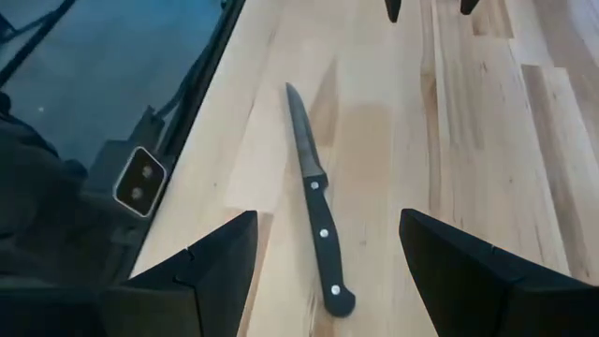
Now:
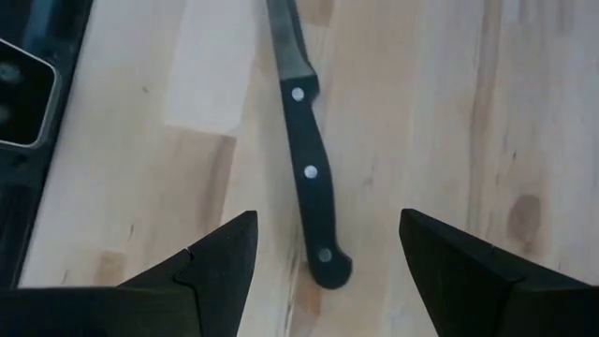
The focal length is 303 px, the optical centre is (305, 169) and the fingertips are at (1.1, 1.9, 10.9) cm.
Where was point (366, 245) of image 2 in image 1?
[365, 287]
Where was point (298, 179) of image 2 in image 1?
[315, 239]
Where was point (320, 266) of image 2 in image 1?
[332, 298]
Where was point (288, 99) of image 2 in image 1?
[308, 188]
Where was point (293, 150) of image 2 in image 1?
[312, 220]
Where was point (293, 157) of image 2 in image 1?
[312, 225]
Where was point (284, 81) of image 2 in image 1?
[305, 178]
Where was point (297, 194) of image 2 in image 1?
[314, 249]
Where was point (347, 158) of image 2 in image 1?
[348, 227]
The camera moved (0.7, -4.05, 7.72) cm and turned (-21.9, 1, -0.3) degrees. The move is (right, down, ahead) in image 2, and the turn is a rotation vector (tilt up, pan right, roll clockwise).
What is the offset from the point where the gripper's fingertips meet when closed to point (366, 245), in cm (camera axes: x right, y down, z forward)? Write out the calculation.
Same point in image 1: (365, 287)
Lens distortion: small
With the camera's turn undone = (365, 287) rotated by (21.9, -1, 0.3) degrees = (355, 166)
Shift in y = 166 - 245 = -79 px
Pixels from centre = 166 - 169 = -3 px
Depth = (focal length × move down - pixels from centre × move ahead) / shift = (303 × (-4.05) - (-3) × 7.72) / (-79) = (-1227.15 - (-23.16)) / (-79) = -1203.99 / (-79) = 15.2 cm
Right of the camera = (x - centre x) × depth / focal length = (366 - 305) × 15.2 / 303 = 3.1 cm
Down from the camera = (y - centre y) × depth / focal length = (245 - 169) × 15.2 / 303 = 3.8 cm
From the fingertips = (right, down, depth) - fingertips = (3.1, 3.8, 15.2) - (1.1, 1.9, 10.9) = (2.0, 1.9, 4.3) cm
Would the fingertips close on that exact spot? no
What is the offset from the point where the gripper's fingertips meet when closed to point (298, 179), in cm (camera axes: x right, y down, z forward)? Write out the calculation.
Same point in image 1: (315, 239)
Lens distortion: small
With the camera's turn undone = (315, 239) rotated by (21.9, -1, 0.3) degrees = (309, 122)
Shift in y = 122 - 179 = -57 px
Pixels from centre = 122 - 169 = -47 px
Depth = (focal length × move down - pixels from centre × move ahead) / shift = (303 × (-4.05) - (-47) × 7.72) / (-57) = (-1227.15 - (-362.84)) / (-57) = -864.31 / (-57) = 15.2 cm
Right of the camera = (x - centre x) × depth / focal length = (298 - 305) × 15.2 / 303 = -0.4 cm
Down from the camera = (y - centre y) × depth / focal length = (179 - 169) × 15.2 / 303 = 0.5 cm
From the fingertips = (right, down, depth) - fingertips = (-0.4, 0.5, 15.2) - (1.1, 1.9, 10.9) = (-1.5, -1.4, 4.3) cm
Would the fingertips close on that exact spot? no
